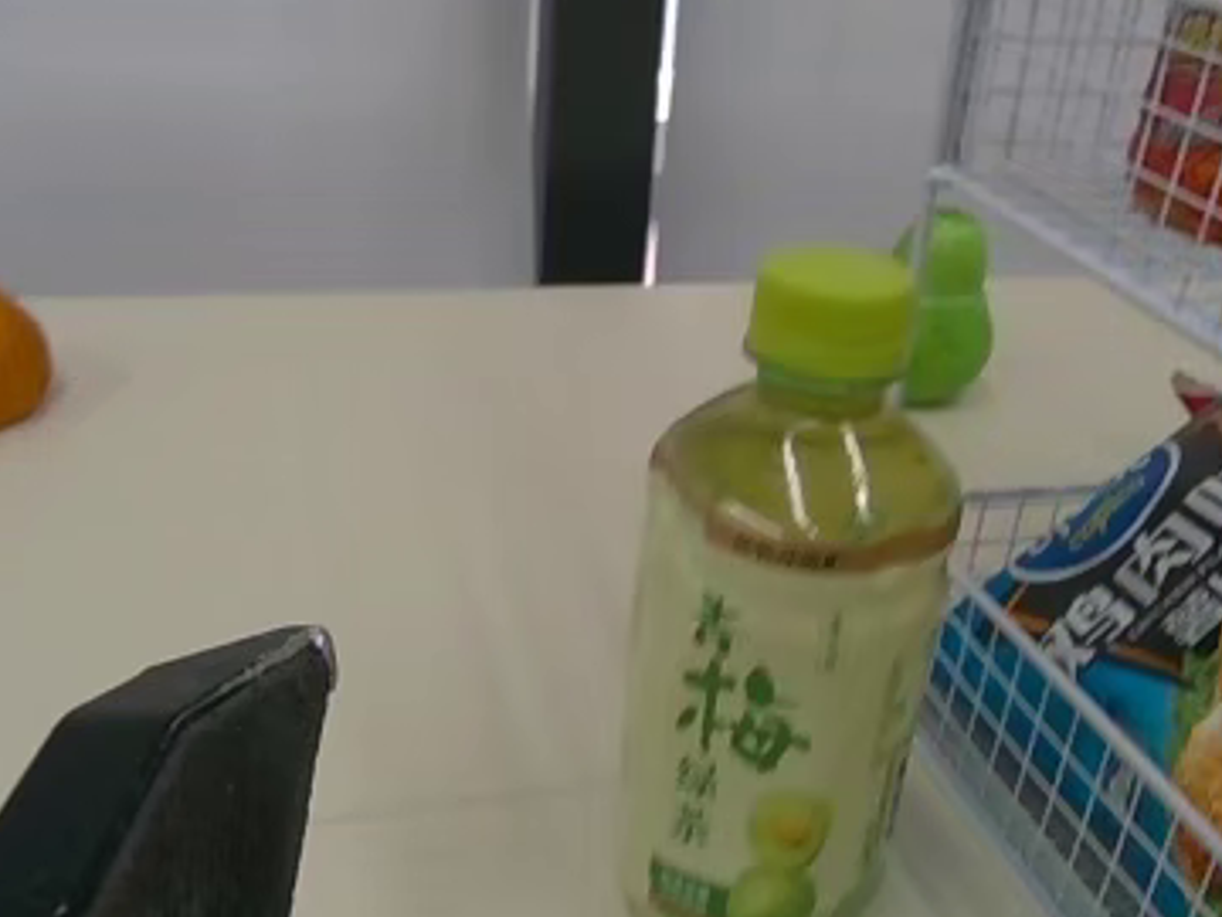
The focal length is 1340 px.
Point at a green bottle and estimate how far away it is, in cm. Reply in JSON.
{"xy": [785, 623], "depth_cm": 25.0}
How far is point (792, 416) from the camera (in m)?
0.250
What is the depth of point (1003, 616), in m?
0.331
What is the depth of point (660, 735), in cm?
27.8
